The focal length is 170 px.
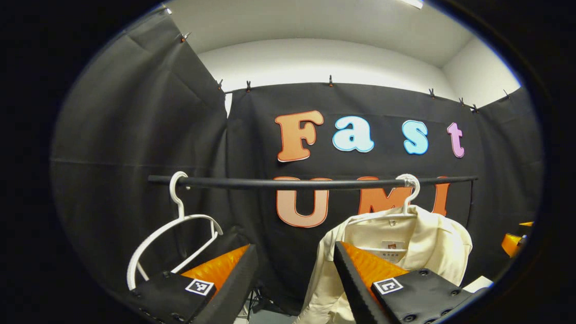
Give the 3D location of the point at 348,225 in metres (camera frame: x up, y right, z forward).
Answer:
(-0.157, 0.132, 0.319)

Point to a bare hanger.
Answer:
(172, 229)

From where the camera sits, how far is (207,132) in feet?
2.912

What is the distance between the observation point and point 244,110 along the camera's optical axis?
1.118 meters

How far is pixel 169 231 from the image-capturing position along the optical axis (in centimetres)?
47.9

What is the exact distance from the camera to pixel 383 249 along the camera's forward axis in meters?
0.266

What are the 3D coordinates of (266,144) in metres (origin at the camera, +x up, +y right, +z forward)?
(0.127, -0.138, 1.024)

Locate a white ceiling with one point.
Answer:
(301, 18)

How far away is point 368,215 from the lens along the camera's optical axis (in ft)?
1.028

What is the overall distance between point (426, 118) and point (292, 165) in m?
1.025

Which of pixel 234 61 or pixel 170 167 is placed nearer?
pixel 170 167

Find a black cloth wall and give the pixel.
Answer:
[136,136]

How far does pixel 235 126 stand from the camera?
1.109m

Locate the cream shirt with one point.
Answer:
[429, 244]

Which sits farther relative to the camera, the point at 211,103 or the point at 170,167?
the point at 211,103

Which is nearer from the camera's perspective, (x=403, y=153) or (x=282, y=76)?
(x=403, y=153)

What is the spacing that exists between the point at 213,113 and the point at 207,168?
1.436 feet

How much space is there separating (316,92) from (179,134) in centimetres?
88.9

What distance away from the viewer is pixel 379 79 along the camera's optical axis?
1.003 metres

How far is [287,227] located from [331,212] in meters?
0.287

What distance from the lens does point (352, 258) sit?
3.97 inches
